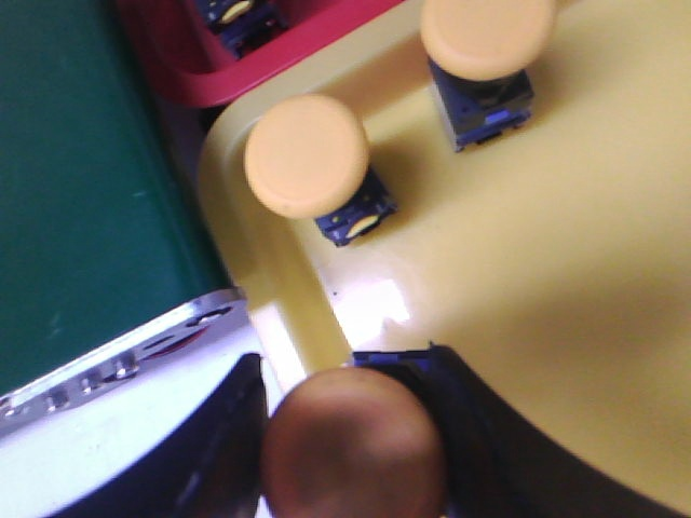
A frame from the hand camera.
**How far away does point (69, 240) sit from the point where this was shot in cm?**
18.0 centimetres.

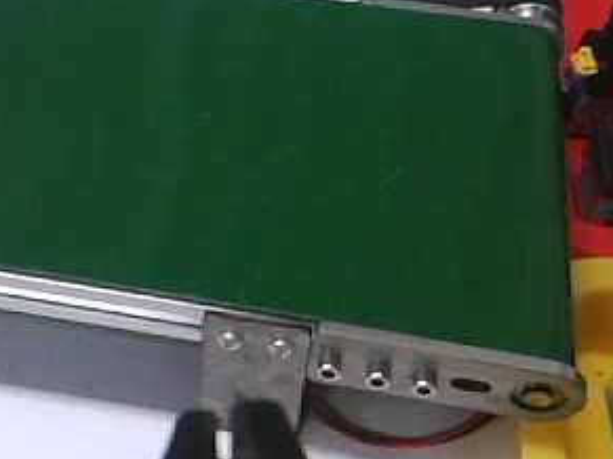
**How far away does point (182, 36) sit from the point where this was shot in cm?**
38.0 centimetres.

